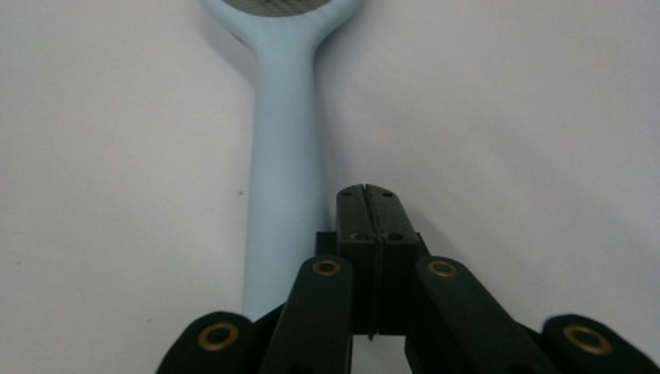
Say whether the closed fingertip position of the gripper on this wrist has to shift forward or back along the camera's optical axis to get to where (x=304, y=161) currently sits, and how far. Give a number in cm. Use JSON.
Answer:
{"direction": "back", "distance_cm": 1.7}

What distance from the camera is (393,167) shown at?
131 millimetres

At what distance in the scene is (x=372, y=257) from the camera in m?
0.074

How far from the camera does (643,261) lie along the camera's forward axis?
0.408 ft

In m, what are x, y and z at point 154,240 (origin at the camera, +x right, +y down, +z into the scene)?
(-0.063, 0.019, 0.120)

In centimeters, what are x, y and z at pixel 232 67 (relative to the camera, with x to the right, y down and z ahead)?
(-4.0, -4.9, 13.9)

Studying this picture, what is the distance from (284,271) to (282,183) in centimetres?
2.4

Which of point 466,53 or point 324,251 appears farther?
point 466,53

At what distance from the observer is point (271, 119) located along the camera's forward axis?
98 millimetres

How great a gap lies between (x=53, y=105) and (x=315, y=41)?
10.5cm

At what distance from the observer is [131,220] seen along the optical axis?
0.122 metres

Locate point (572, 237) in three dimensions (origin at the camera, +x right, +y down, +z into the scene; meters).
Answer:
(0.091, 0.019, 0.126)

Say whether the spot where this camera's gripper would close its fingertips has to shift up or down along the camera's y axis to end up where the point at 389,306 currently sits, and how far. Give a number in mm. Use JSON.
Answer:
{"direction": "down", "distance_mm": 20}

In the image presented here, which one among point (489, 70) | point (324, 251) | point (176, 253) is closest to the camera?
point (324, 251)

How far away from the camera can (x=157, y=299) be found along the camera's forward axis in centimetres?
11.5

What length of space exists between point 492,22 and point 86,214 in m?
0.184

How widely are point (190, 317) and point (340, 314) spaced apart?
0.261 feet

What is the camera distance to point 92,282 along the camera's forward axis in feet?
0.380

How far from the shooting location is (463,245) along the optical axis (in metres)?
0.124

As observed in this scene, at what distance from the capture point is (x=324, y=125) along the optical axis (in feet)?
0.441

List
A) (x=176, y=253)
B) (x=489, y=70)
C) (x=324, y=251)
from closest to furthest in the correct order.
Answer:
(x=324, y=251)
(x=176, y=253)
(x=489, y=70)

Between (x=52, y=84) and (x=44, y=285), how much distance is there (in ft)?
0.255

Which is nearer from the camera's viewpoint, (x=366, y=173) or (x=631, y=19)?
(x=366, y=173)

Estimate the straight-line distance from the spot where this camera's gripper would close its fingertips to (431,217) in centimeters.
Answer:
3.3

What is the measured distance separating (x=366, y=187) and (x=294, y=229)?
0.081 feet

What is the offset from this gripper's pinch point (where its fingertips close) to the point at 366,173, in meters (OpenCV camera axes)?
(0.005, -0.012, 0.018)
